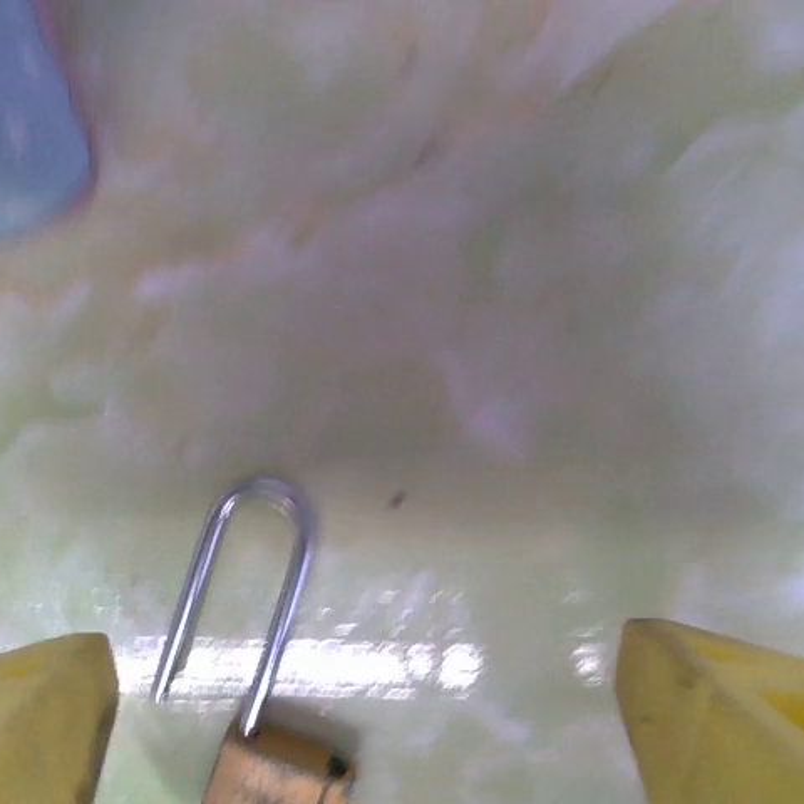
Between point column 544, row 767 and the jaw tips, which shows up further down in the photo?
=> Point column 544, row 767.
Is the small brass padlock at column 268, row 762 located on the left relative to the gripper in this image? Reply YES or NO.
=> YES.
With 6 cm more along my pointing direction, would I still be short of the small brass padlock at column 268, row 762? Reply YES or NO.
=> NO.
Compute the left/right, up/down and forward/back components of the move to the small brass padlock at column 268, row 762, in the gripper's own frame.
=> Left: 2.0 cm, then down: 5.8 cm, then forward: 2.6 cm.
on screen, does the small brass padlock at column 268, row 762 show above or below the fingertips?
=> Below.
